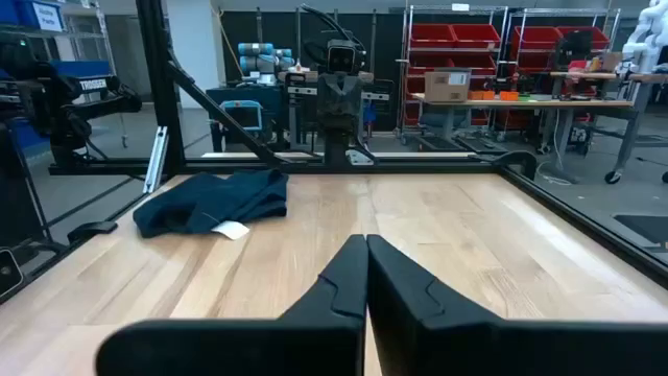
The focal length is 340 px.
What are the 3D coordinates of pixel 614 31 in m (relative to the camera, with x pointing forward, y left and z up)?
(3.914, -3.254, 1.855)

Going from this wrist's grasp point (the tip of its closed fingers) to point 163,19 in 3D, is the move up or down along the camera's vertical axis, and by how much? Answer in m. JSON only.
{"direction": "up", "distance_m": 0.344}

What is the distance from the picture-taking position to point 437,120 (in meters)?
3.458

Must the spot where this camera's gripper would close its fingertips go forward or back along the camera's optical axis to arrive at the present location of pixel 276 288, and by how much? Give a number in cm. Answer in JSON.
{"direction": "forward", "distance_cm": 26.5}

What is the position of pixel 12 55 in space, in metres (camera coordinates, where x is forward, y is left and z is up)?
(0.612, 0.592, 0.245)

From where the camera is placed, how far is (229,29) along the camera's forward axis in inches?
145.72

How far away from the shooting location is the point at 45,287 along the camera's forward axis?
0.374m

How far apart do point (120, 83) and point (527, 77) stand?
3402mm

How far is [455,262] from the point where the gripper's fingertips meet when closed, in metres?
0.349

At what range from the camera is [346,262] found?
0.272ft

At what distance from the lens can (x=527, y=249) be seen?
450 millimetres

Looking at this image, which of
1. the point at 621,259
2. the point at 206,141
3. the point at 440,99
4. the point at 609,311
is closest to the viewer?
the point at 609,311

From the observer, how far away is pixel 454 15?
13.078 ft

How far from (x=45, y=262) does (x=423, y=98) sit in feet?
8.858

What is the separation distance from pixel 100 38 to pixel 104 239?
14.326 feet

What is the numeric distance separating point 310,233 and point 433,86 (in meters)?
2.492

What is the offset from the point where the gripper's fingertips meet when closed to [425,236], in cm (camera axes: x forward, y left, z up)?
(37.6, -11.7, -4.8)

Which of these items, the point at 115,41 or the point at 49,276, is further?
the point at 115,41

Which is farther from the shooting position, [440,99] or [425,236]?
[440,99]

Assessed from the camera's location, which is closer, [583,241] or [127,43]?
[583,241]

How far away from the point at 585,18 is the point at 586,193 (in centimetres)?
251.8

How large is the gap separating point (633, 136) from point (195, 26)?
4.381m

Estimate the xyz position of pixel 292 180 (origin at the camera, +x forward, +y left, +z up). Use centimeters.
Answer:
(71.3, 9.1, 2.2)

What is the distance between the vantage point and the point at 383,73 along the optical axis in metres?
3.963

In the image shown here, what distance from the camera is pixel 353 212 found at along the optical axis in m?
0.561

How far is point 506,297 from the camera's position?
360 millimetres

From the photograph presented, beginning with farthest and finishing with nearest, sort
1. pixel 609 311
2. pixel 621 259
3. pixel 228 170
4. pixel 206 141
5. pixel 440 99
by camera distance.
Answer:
pixel 206 141, pixel 440 99, pixel 228 170, pixel 621 259, pixel 609 311
